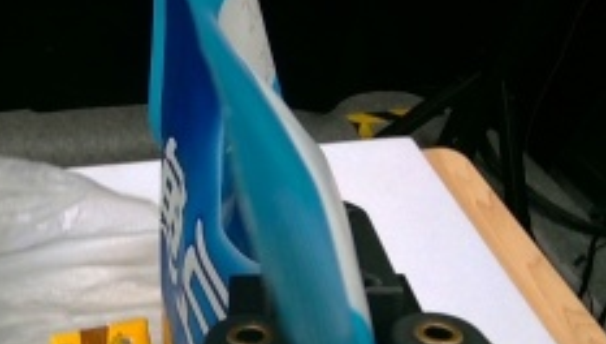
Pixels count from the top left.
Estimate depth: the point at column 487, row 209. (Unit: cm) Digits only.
52.1

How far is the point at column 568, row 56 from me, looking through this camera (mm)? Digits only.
1340

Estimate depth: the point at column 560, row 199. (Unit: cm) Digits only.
161.3

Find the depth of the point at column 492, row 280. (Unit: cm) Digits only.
43.7

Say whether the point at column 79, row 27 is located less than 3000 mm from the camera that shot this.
Yes

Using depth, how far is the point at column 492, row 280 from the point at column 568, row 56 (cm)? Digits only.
106.7

